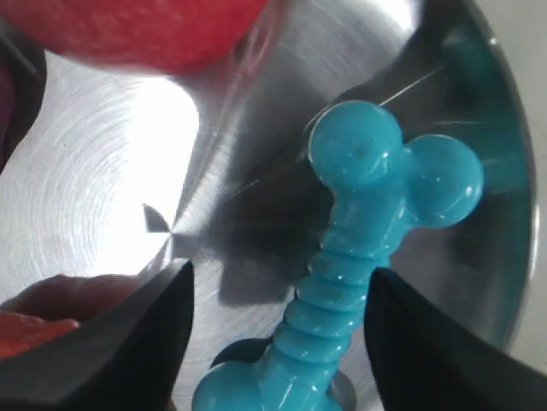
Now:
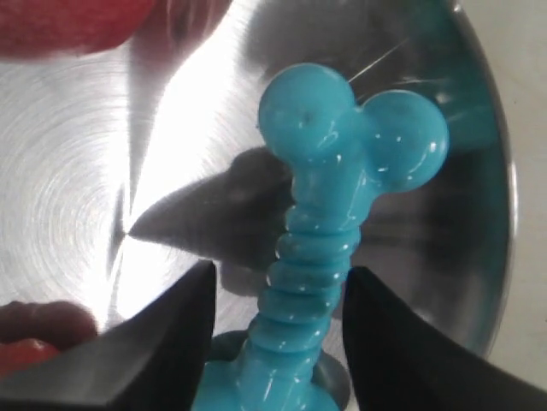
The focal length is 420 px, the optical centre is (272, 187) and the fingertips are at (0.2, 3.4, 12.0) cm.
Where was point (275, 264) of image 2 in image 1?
[307, 278]
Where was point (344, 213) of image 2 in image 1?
[379, 241]
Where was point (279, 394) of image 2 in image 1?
[297, 399]
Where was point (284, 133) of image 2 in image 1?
[333, 162]
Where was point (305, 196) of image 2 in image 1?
[344, 221]
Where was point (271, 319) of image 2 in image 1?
[296, 329]
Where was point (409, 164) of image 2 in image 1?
[445, 204]
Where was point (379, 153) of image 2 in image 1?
[418, 190]
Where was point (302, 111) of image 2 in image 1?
[354, 145]
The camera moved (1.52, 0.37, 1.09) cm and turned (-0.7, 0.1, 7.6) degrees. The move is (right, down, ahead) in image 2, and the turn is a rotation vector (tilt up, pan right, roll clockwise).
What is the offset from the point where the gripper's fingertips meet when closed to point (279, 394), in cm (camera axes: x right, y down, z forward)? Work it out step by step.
Match in image 1: (297, 399)
Lens distortion: small
Without the rotation = (297, 399) rotated by (0.7, -0.1, -7.6) degrees = (323, 388)
Disparity in x = 323 - 279 = 44 px
Pixels from centre = 323 - 272 = 51 px
Depth = (focal length × move right - pixels from centre × move ahead) / disparity = (420 × 1.52 - 51 × 1.09) / 44 = (638.4 - 55.59) / 44 = 582.81 / 44 = 13.2 cm
Right of the camera = (x - centre x) × depth / focal length = (279 - 272) × 13.2 / 420 = 0.2 cm
Down from the camera = (y - centre y) × depth / focal length = (394 - 187) × 13.2 / 420 = 6.5 cm
Offset = (right, down, depth) - fingertips = (0.2, 6.5, 13.2) - (0.2, 3.4, 12.0) = (0.0, 3.1, 1.2) cm
Would the fingertips close on that exact spot? no
